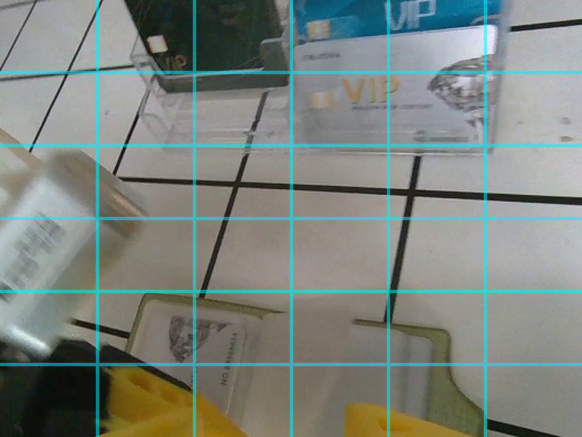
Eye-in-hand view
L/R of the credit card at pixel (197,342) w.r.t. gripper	left
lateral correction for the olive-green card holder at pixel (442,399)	right
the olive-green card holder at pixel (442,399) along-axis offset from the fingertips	6.9 cm
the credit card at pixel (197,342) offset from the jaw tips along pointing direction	11.6 cm
